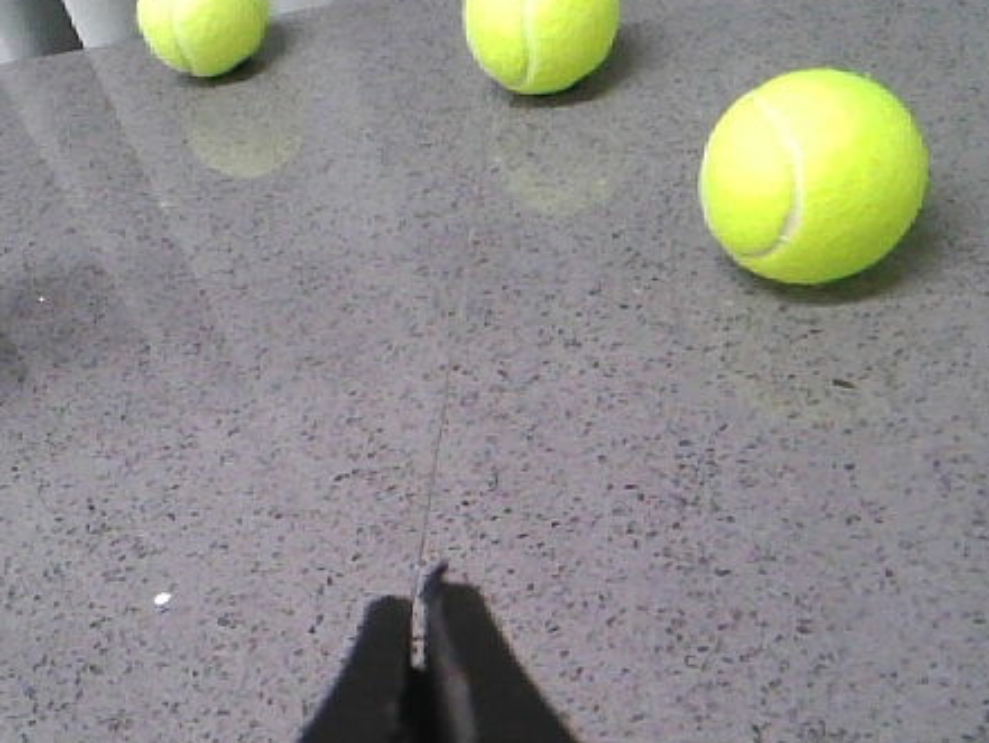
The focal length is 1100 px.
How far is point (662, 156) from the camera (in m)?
0.440
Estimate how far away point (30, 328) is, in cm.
45.8
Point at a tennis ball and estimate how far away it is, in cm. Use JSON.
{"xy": [812, 162], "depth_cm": 32.6}
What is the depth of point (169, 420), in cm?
39.1
